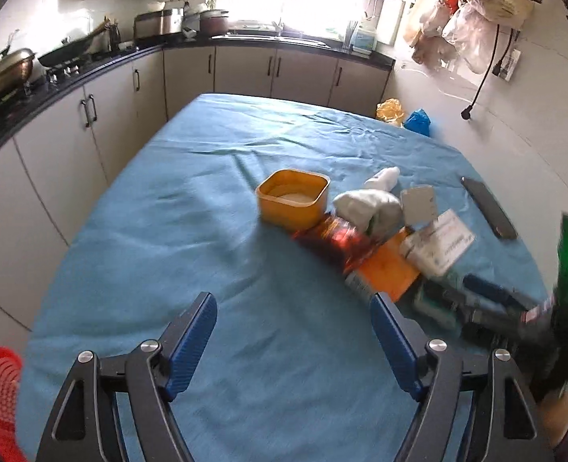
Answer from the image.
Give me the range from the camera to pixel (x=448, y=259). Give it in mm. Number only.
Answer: 196
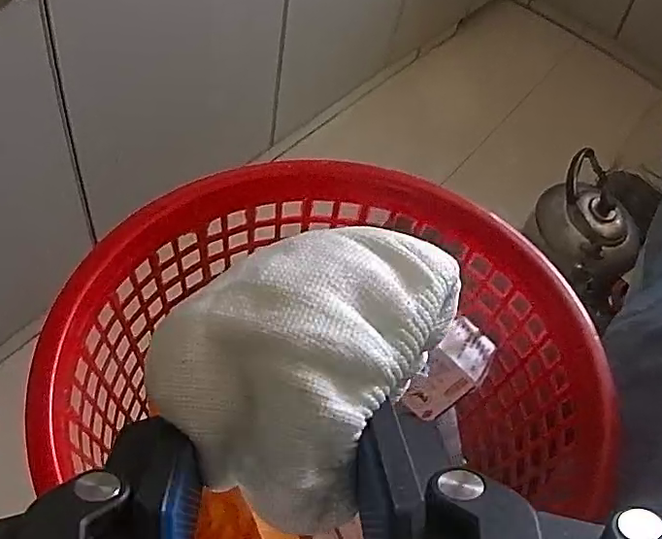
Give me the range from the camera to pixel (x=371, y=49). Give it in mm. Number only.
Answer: 1164
